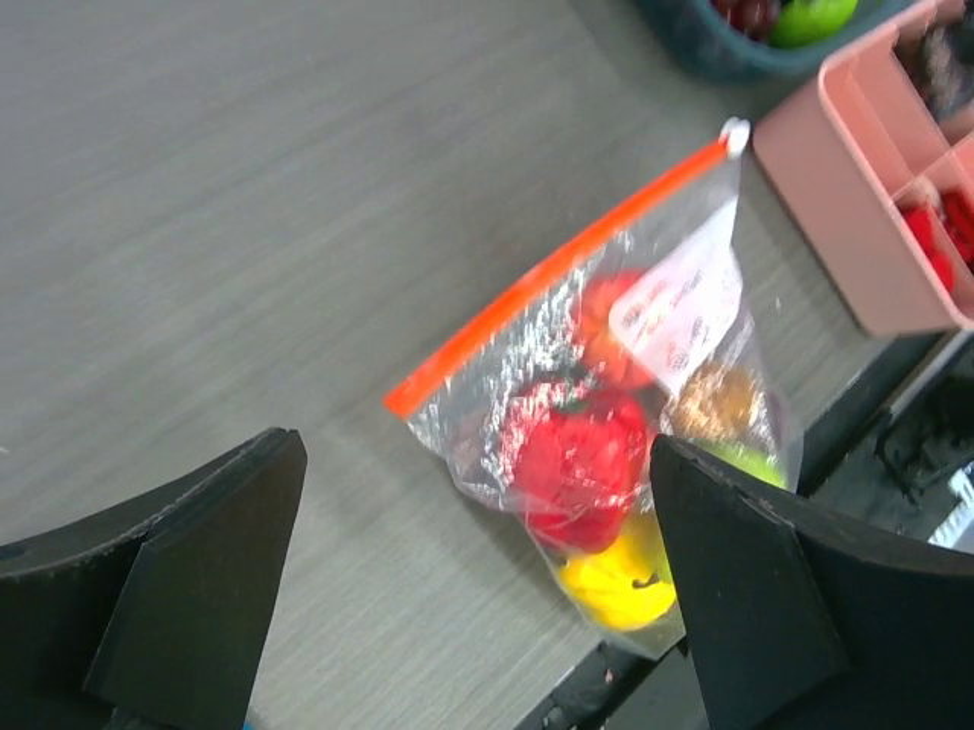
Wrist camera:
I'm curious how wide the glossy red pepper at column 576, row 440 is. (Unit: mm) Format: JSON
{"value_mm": 71}
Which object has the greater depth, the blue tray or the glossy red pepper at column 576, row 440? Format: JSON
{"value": "blue tray"}
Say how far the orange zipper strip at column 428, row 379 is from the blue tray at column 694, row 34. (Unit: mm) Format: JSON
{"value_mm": 357}
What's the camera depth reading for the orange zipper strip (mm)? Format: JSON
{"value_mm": 287}
